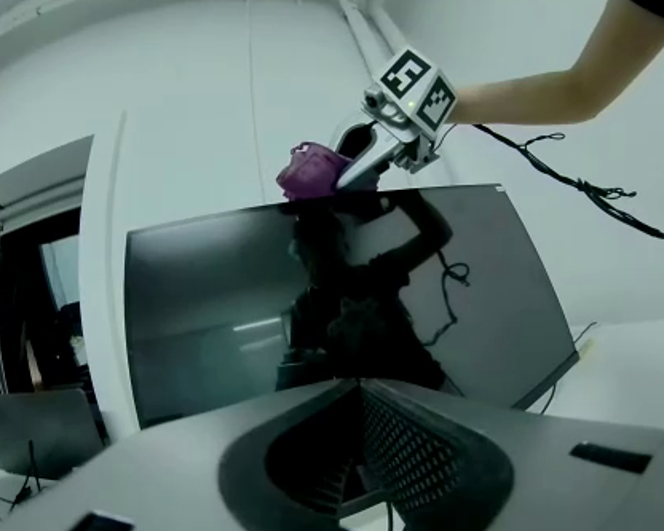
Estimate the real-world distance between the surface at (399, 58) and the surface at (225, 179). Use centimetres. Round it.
63 cm.
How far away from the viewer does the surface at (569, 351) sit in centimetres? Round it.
29 cm.
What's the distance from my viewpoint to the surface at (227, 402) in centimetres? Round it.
22 cm.
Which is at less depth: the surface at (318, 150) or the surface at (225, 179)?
The surface at (318, 150).
